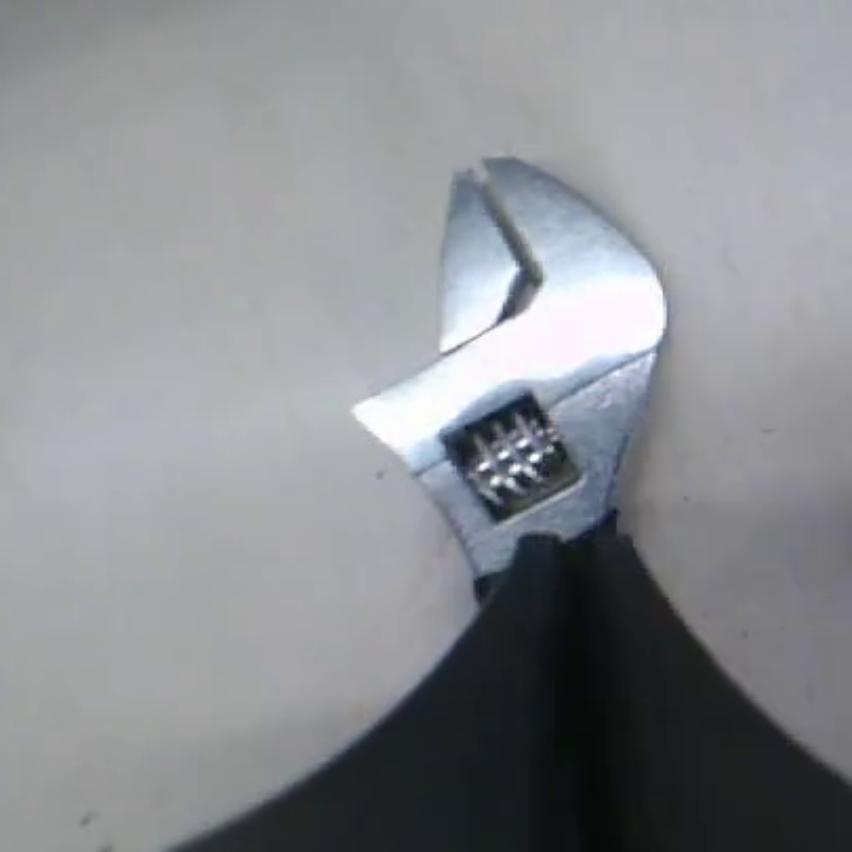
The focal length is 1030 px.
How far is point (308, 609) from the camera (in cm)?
17.0
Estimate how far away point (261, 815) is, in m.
0.062
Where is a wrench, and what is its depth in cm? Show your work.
Position in the image: (529, 375)
Edge pixels: (454, 529), (594, 207)
Apparent size = √((594 - 454)² + (529 - 207)²) = 351 px
Real size ≈ 5.3 cm
Distance from the camera = focal length × real size / apparent size = 1030 × 5.3 / 351 = 15.6 cm
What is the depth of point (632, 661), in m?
0.087
